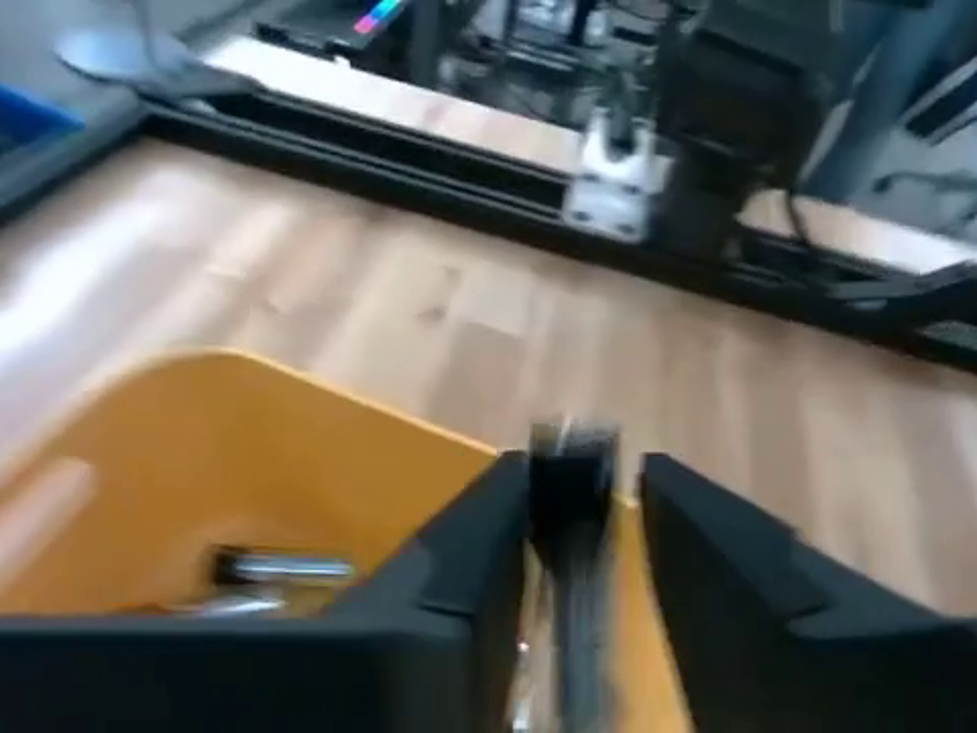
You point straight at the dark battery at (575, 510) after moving 0.004 m left and 0.001 m down.
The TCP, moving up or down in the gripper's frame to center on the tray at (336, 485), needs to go 0.064 m down.
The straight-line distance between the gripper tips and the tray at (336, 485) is 0.153 m.
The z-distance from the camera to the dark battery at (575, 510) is 0.104 m.
